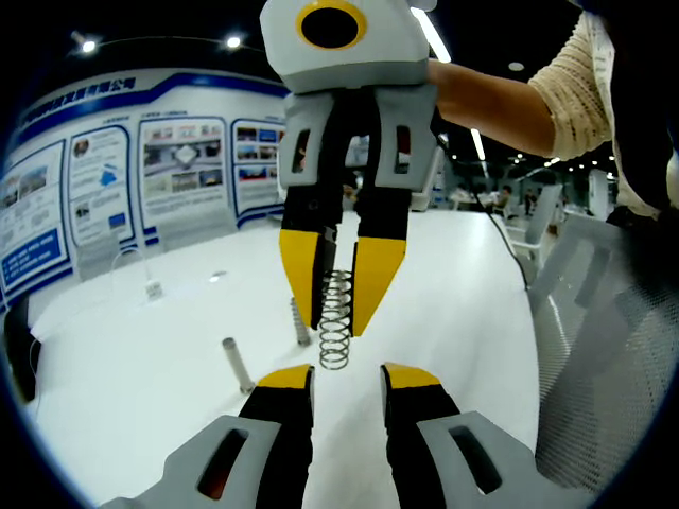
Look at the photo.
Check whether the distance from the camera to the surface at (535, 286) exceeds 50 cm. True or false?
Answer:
false
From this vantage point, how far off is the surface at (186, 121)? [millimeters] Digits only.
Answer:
1415
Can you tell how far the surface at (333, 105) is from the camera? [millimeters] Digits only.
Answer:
98
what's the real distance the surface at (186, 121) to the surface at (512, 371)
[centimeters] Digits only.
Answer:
249.1
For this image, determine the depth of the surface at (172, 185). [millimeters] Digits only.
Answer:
1495
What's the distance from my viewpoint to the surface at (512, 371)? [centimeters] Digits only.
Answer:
15.2
